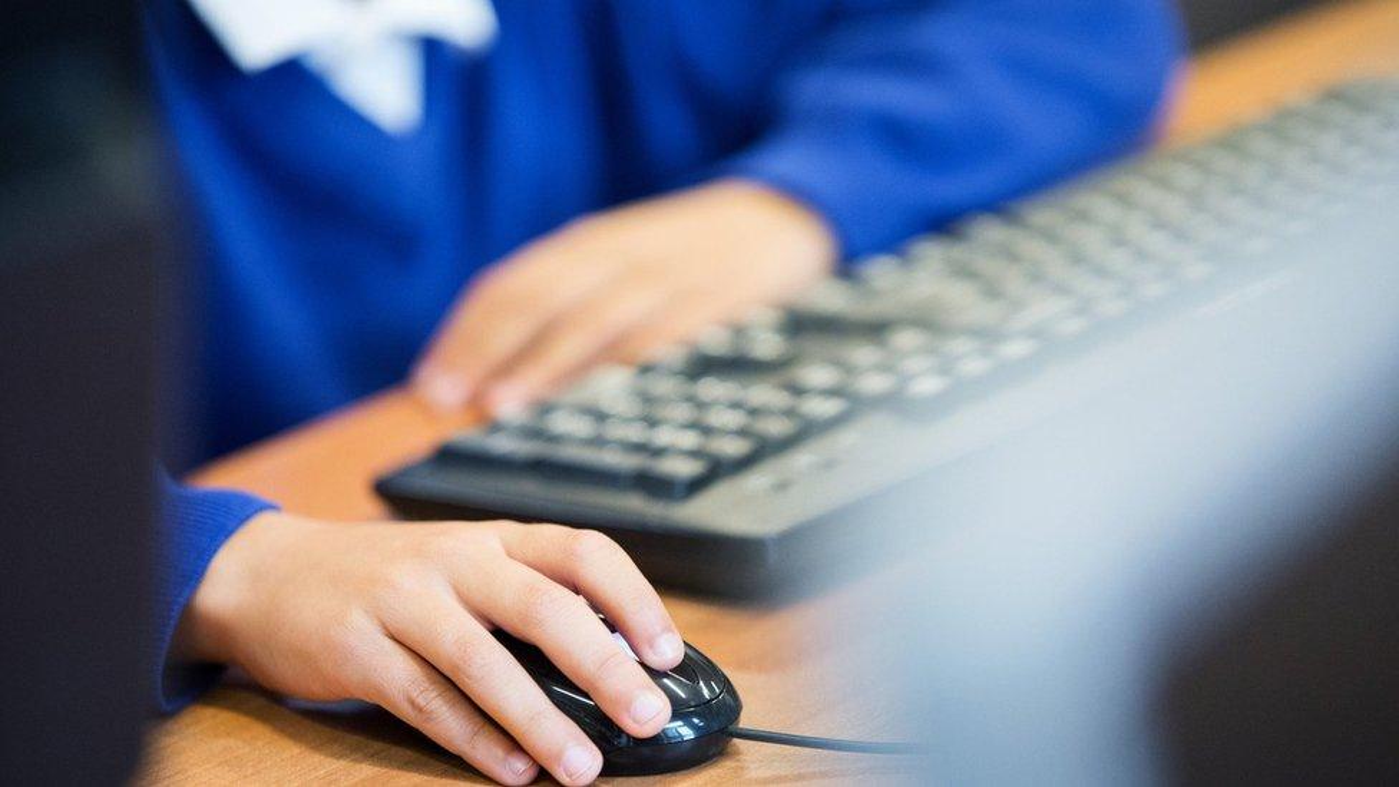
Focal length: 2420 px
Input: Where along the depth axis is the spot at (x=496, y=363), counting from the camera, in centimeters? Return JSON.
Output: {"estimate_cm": 101.9}
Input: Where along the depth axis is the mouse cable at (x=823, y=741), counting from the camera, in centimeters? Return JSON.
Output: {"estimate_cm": 62.8}
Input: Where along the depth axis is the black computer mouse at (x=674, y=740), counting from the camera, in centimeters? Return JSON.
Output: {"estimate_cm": 61.8}
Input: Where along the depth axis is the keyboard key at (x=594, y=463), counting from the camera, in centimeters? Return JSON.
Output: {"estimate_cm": 76.6}
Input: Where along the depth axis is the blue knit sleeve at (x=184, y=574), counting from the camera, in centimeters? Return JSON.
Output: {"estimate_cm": 70.7}
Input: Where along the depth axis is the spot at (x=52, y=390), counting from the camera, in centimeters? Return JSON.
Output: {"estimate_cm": 42.3}
